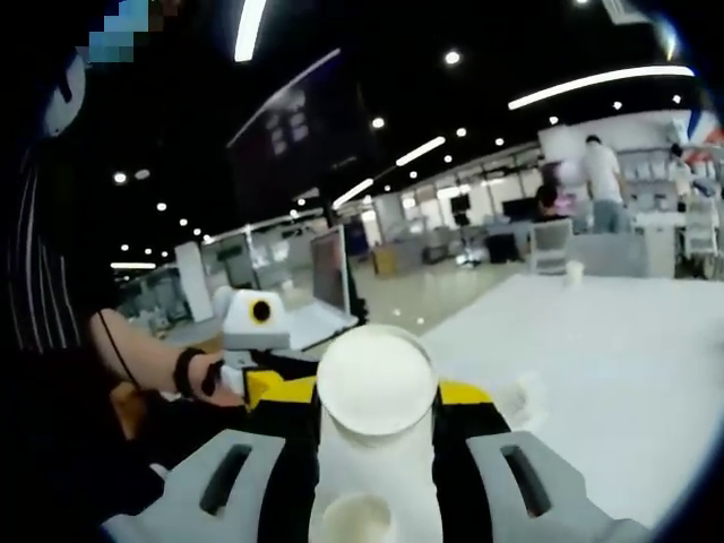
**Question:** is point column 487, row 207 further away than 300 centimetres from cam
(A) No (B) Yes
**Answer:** (B) Yes

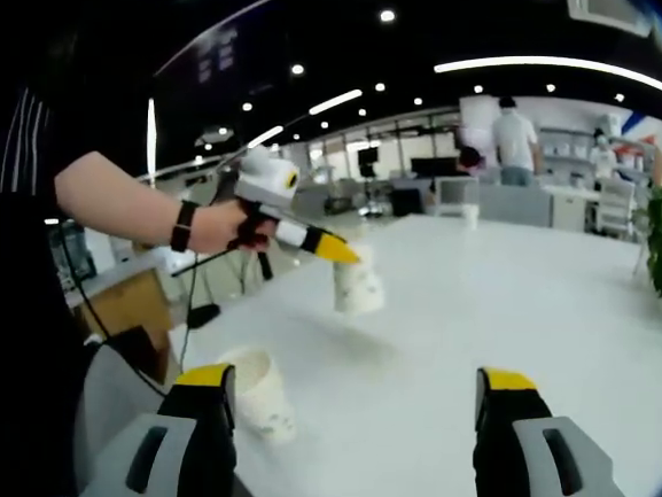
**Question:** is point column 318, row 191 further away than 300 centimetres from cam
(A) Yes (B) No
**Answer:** (A) Yes

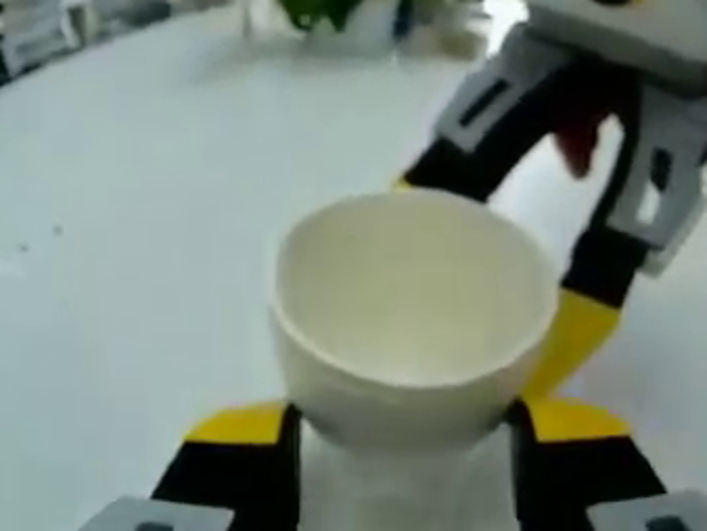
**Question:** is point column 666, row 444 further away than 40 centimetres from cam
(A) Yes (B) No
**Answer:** (B) No

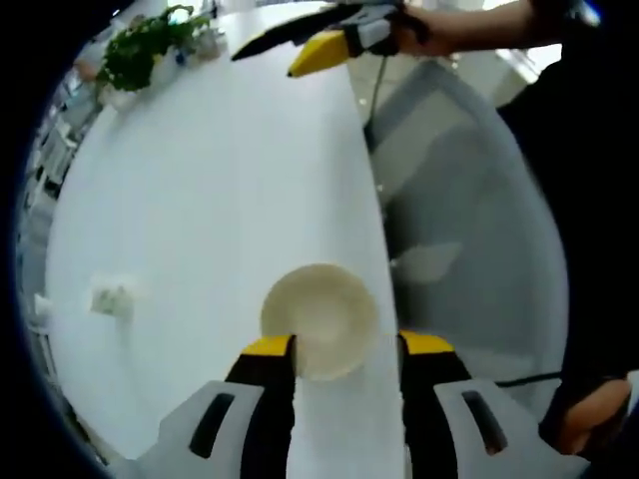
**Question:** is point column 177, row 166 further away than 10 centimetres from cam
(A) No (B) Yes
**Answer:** (B) Yes

